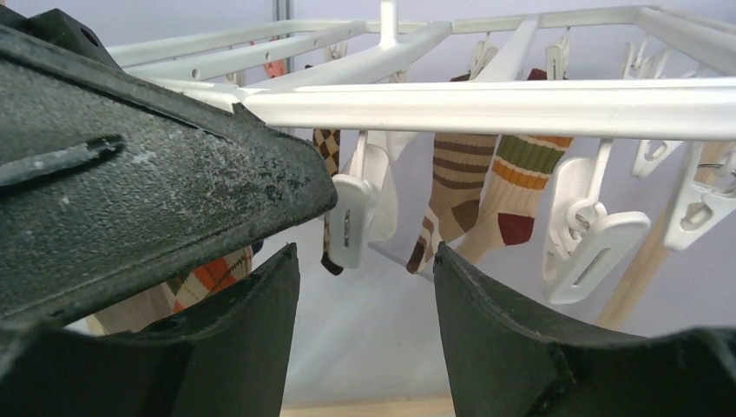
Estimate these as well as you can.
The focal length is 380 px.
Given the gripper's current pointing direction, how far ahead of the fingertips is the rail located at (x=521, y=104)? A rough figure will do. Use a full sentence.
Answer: The forward offset of the rail located at (x=521, y=104) from the gripper's fingertips along the gripper's axis is 2 centimeters.
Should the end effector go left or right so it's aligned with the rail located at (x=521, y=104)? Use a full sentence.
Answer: Relative to the gripper, the rail located at (x=521, y=104) is on the right.
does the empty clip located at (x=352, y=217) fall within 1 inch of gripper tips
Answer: Yes
